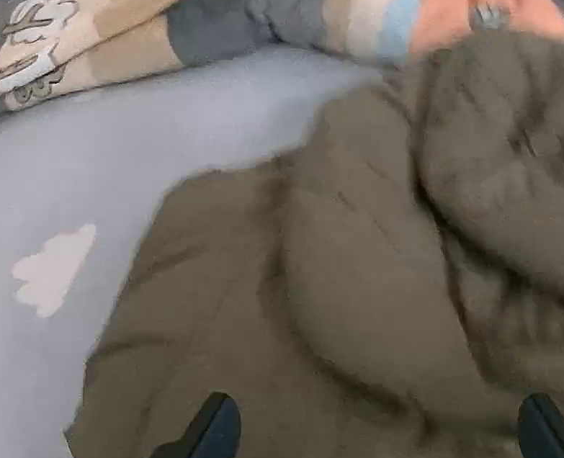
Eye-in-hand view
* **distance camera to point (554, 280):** 0.124m
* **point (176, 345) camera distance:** 0.164m
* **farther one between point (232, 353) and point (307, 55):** point (307, 55)
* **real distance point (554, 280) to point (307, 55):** 0.427m
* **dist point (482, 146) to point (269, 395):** 0.123m
